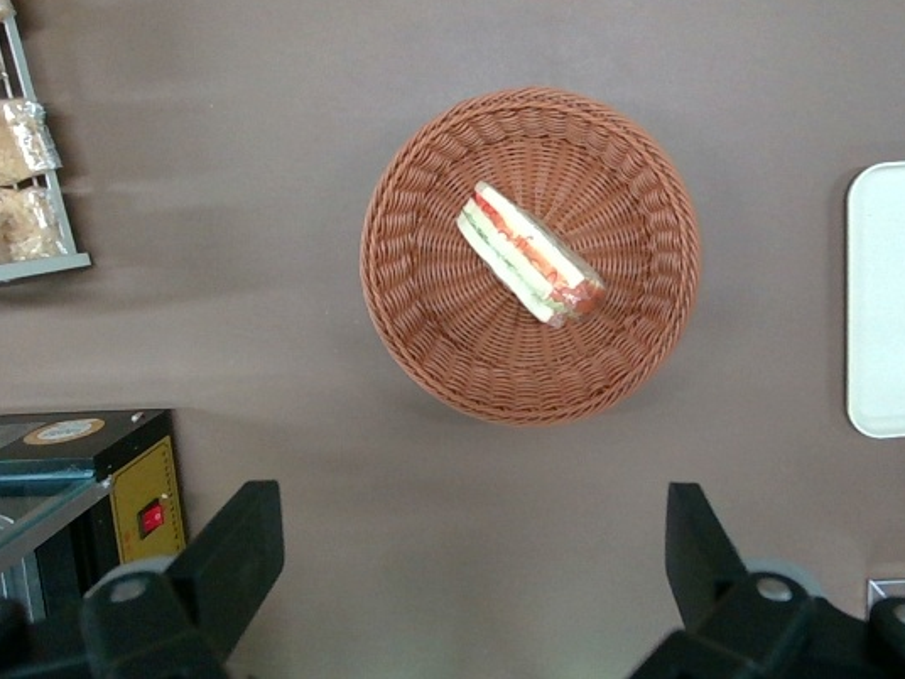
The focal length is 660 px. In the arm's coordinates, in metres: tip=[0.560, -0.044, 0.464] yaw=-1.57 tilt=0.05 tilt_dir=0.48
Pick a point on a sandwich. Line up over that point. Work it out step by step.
Sandwich: at (527, 252)
Where the gripper would land: (519, 293)
Error right in the picture ~ 0.007 m
Error up in the picture ~ 0.031 m
Picture right, in the arm's axes = (cos(yaw), sin(yaw)) = (cos(-1.57), sin(-1.57)) = (0.001, -1.000)
Picture up, in the arm's axes = (-sin(yaw), cos(yaw)) = (1.000, 0.001)
Move = error right * picture right + error up * picture up = 0.007 * (0.001, -1.000) + 0.031 * (1.000, 0.001) = (0.031, -0.007) m
Goal = tip + move = (0.560, -0.044) + (0.031, -0.007) = (0.591, -0.051) m
Length of the move = sqrt(0.031**2 + (-0.007)**2) = 0.032 m
Lined up before the move (within 0.02 m)? 0.032 >= 0.02, so no
